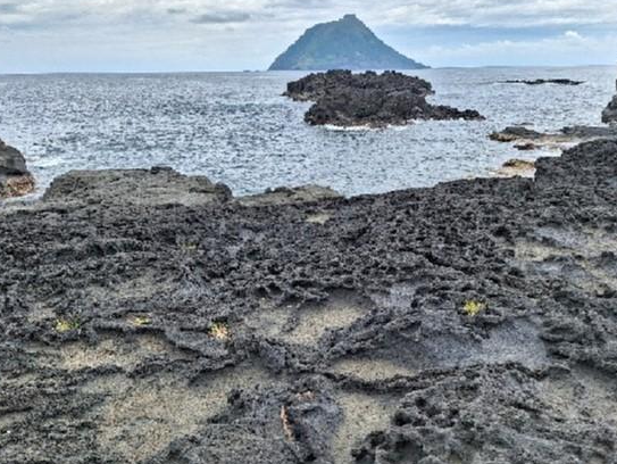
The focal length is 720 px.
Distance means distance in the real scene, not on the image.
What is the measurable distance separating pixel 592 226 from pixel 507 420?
886 centimetres

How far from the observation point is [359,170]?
41.4 metres

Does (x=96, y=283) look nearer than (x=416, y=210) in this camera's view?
Yes

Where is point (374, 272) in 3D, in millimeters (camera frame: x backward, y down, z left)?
(-14820, 833, -1360)

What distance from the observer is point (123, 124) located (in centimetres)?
7802

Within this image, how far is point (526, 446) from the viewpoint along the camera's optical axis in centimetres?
790

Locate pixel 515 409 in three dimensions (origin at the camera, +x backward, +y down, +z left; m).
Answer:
(-8.69, 2.16, -2.52)

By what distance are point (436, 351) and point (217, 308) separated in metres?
4.80

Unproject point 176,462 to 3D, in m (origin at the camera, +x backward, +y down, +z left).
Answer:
(-8.79, 2.82, 1.61)

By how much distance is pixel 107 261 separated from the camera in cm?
1728

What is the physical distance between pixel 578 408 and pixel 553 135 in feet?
156

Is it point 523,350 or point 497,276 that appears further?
point 497,276

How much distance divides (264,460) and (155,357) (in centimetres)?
458

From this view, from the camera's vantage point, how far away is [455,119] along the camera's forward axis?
242ft

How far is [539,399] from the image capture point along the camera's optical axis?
30.4 feet

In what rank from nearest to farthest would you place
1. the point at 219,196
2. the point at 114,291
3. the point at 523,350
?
1. the point at 523,350
2. the point at 114,291
3. the point at 219,196

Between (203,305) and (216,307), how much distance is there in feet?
1.05

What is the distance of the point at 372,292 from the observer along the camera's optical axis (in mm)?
14019

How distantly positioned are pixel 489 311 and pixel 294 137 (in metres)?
49.8

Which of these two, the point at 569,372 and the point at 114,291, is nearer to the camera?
the point at 569,372

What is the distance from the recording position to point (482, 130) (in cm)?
6286

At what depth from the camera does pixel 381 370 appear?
1126cm

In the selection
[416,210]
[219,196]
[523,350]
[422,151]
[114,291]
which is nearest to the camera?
[523,350]
